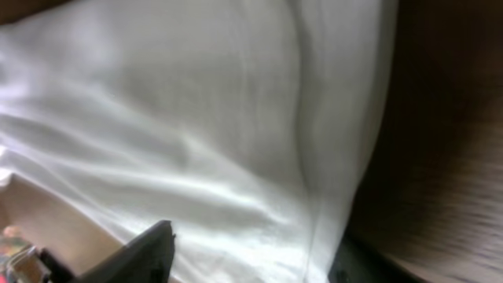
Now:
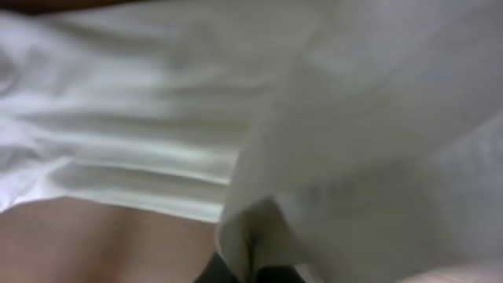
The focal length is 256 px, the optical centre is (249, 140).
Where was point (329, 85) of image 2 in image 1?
[145, 98]
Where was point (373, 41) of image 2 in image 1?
[166, 35]
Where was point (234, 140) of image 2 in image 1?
[107, 158]
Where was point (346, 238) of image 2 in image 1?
out of view
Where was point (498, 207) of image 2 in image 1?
out of view
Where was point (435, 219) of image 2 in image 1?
out of view
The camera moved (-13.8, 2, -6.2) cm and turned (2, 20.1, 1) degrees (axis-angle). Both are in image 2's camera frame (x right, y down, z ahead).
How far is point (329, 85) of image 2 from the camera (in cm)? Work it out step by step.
Match in image 1: (145, 98)
Lens distortion: small
Corrected for the turn = (145, 98) rotated by (-2, -20.1, -1) degrees = (17, 101)
Parallax in x = 17 − 329 = -312 px
Pixels from centre = 17 − 249 = -232 px
Depth = (focal length × move right − pixels from centre × move ahead) ÷ parallax = (256 × (-13.8) − (-232) × (-6.2)) ÷ (-312) = (-3532.8 − 1438.4) ÷ (-312) = -4971.2 ÷ (-312) = 15.9 cm
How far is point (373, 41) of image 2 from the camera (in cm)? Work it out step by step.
Match in image 1: (166, 35)
Lens distortion: small
Corrected for the turn = (166, 35) rotated by (-2, -20.1, -1) degrees = (49, 27)
Parallax in x = 49 − 373 = -324 px
Pixels from centre = 49 − 249 = -200 px
Depth = (focal length × move right − pixels from centre × move ahead) ÷ parallax = (256 × (-13.8) − (-200) × (-6.2)) ÷ (-324) = (-3532.8 − 1240) ÷ (-324) = -4772.8 ÷ (-324) = 14.7 cm
